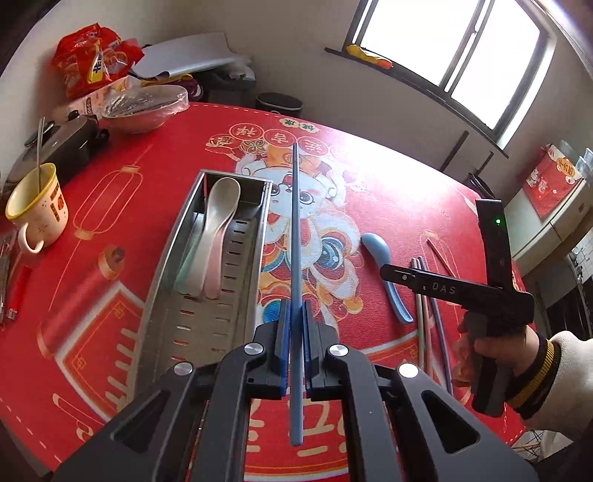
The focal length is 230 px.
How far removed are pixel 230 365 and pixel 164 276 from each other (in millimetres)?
152

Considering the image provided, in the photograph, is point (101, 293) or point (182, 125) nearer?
point (101, 293)

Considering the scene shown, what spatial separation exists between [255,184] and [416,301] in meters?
0.270

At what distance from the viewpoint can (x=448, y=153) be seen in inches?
48.04

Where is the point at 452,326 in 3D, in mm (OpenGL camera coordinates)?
(240, -121, -271)

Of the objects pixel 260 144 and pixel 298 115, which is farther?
pixel 298 115

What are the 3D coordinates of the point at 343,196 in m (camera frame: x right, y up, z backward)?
(0.081, 0.084, -0.371)

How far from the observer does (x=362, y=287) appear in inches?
10.75

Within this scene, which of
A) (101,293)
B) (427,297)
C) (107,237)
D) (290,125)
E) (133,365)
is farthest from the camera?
(290,125)

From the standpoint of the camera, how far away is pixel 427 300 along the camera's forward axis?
0.941ft

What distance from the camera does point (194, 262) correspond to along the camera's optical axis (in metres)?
0.208

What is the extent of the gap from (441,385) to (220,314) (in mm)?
289

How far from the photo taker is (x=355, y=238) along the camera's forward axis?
12.62 inches

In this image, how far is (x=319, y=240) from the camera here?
30.1cm

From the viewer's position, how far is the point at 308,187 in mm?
364

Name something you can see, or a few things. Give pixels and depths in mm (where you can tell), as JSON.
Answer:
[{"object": "blue chopstick", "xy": [295, 237]}, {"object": "yellow-rimmed mug", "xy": [37, 207]}, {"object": "red lighter", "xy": [18, 292]}, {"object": "dark box", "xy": [70, 145]}, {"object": "covered bowl", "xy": [145, 108], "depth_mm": 301}, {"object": "steel utensil tray", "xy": [244, 259], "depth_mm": 254}]

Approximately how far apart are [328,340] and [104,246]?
27.9cm

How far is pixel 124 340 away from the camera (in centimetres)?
16.4
